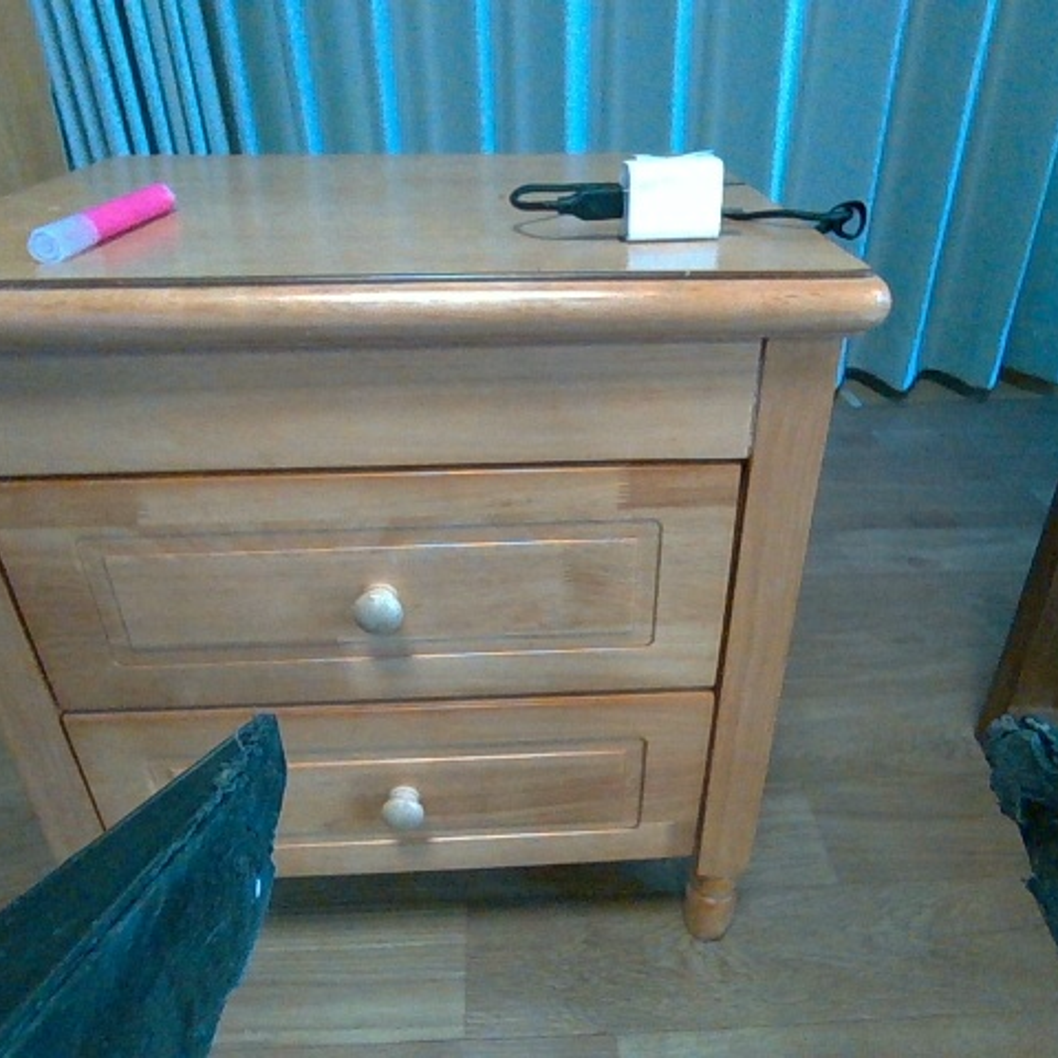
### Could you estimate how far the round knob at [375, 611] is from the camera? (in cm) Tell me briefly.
The round knob at [375, 611] sits 44.7 centimeters from the camera.

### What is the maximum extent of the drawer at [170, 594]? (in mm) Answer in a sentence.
In the real world, the longest dimension of the drawer at [170, 594] is about 370 millimeters.

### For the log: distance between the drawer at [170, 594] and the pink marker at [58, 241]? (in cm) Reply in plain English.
Straight-line distance, the drawer at [170, 594] to the pink marker at [58, 241]: 17.5 centimeters.

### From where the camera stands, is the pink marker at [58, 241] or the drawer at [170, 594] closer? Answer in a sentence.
Comparing the pink marker at [58, 241] with the drawer at [170, 594], the nearer to the camera is the pink marker.

